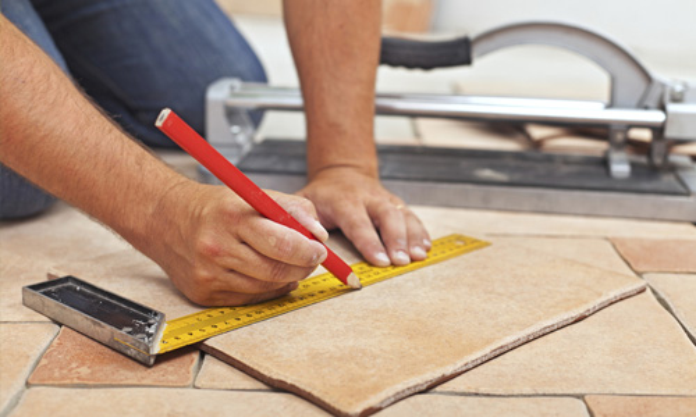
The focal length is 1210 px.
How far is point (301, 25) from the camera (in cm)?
112.7
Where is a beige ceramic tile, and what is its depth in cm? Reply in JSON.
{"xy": [109, 366], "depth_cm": 79.9}
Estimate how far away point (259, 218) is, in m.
0.815
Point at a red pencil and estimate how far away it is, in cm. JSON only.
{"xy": [244, 186], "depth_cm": 80.2}
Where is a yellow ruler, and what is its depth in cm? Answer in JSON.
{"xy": [301, 296], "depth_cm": 89.6}
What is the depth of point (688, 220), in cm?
119.6
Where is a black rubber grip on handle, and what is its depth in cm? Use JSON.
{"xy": [425, 53], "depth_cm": 124.1}
